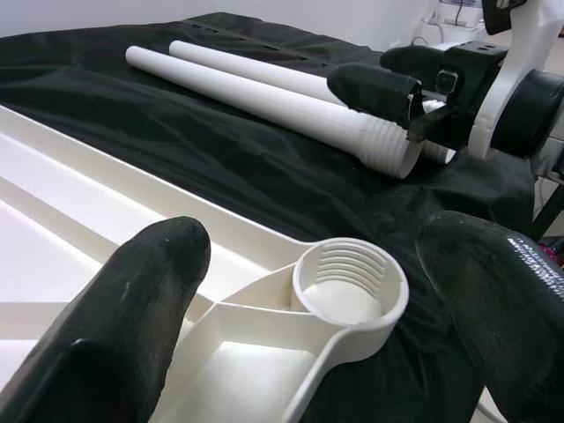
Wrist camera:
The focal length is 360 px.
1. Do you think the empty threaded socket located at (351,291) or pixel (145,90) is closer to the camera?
The empty threaded socket located at (351,291) is closest.
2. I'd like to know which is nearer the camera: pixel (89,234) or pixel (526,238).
Should be pixel (526,238).
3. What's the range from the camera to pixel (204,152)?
I'd say 27.5 cm.
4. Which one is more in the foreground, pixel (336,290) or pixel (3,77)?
Pixel (336,290) is closest.
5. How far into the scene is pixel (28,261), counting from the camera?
Depth: 18.9 cm.
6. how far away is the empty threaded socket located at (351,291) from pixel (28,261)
They're about 17.2 cm apart.
